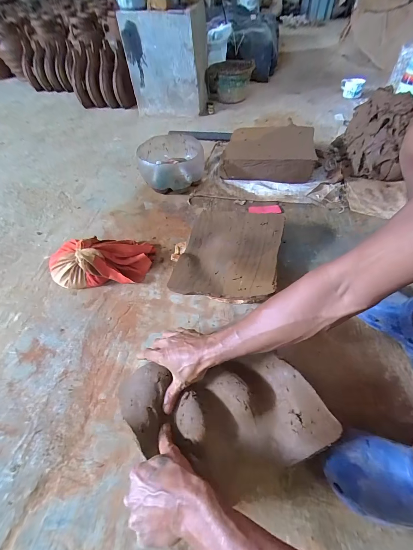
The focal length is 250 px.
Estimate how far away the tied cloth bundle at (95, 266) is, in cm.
69.3
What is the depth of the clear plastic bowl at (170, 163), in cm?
97.9
